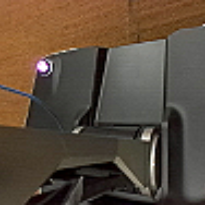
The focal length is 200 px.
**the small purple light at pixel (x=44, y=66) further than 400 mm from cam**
Yep.

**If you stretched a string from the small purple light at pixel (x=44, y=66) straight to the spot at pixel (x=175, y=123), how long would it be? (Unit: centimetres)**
Roughly 40.1 cm.

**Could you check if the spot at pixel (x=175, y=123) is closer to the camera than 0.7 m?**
Yep.

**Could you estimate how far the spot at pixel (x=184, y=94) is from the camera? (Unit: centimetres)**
40.3 cm or so.

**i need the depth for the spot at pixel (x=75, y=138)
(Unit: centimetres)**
The spot at pixel (x=75, y=138) sits about 20.5 cm away.

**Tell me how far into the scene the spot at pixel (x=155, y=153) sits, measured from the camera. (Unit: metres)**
0.342 m from the camera.

